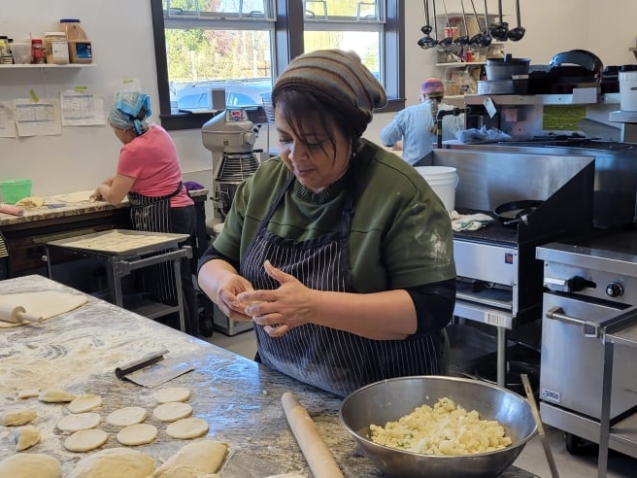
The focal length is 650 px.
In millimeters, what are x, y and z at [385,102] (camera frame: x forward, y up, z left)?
(1307, 273, -133)

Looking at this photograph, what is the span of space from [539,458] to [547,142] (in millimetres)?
1586

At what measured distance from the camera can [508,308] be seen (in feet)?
9.40

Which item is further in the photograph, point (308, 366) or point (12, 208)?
point (12, 208)

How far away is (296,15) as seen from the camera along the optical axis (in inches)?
211

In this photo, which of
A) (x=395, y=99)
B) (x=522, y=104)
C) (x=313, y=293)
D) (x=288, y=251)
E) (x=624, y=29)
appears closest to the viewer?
(x=313, y=293)

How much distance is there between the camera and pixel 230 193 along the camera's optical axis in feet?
13.9

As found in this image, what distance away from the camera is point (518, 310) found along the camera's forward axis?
9.30ft

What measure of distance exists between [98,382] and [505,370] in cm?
199

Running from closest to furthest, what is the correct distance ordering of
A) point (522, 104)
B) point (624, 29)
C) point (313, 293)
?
point (313, 293) → point (522, 104) → point (624, 29)

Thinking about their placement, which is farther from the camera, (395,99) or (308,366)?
(395,99)

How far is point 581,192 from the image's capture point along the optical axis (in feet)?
9.65

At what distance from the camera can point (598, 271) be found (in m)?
2.52

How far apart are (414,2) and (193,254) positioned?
3.48m

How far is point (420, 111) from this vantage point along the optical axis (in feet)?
14.9

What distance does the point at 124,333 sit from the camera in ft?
5.79

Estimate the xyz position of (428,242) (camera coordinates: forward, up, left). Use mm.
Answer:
(1251, -6, -211)

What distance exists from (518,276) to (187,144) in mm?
2883

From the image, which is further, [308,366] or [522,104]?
[522,104]

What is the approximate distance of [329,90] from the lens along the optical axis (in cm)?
120

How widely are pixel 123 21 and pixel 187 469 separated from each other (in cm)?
400

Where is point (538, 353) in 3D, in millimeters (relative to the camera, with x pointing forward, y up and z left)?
(3427, -596, -1148)

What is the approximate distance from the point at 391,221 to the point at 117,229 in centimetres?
303
